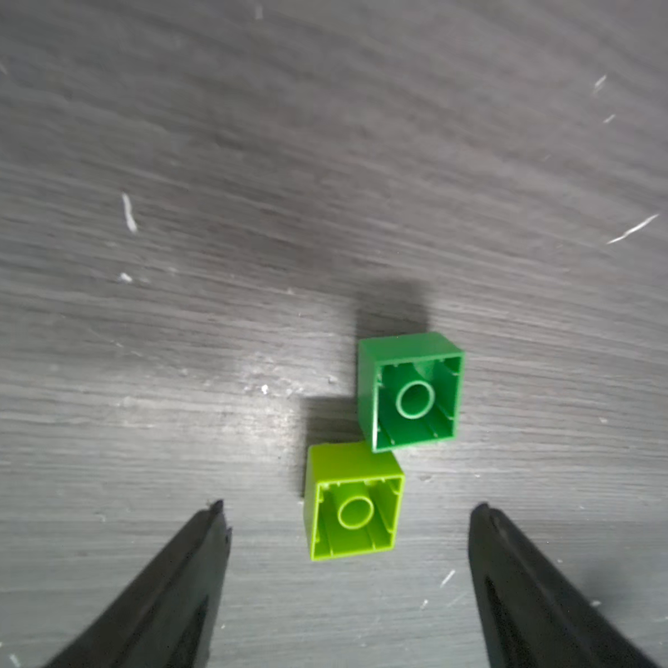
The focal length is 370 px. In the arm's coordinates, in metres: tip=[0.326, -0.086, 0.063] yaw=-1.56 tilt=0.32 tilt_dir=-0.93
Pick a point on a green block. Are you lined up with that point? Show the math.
Green block: pixel (355, 479)
Where the gripper would land: (306, 425)
Error right in the picture ≈ 0.012 m
Error up in the picture ≈ -0.007 m
Picture right, in the arm's axes = (cos(yaw), sin(yaw)) = (cos(-1.56), sin(-1.56)) = (0.011, -1.000)
Picture up, in the arm's axes = (-sin(yaw), cos(yaw)) = (1.000, 0.011)
Move = error right × picture right + error up × picture up = 0.012 × (0.011, -1.000) + (-0.007) × (1.000, 0.011) = (-0.007, -0.012) m
New position = tip + move = (0.326, -0.086) + (-0.007, -0.012) = (0.319, -0.098) m
Distance to move = √((-0.007)² + (-0.012)²) = 0.014 m
Lined up (within 0.02 m)? 0.014 < 0.02, so yes
